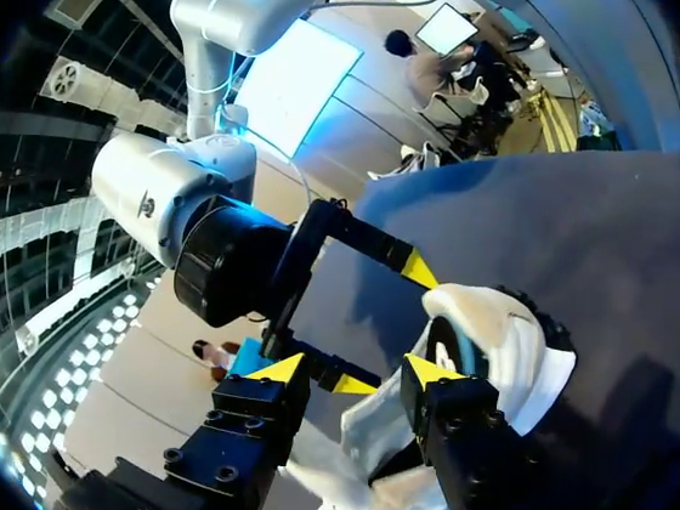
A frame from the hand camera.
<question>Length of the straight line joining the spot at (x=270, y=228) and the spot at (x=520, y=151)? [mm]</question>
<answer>1846 millimeters</answer>
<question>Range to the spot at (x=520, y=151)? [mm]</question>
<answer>1318 millimeters</answer>
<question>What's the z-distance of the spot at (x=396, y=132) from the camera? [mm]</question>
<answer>1861 millimeters</answer>
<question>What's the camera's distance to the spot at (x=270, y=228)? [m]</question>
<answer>0.148 meters</answer>
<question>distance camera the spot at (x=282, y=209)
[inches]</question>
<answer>90.8 inches</answer>
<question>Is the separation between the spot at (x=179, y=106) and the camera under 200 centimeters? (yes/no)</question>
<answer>no</answer>
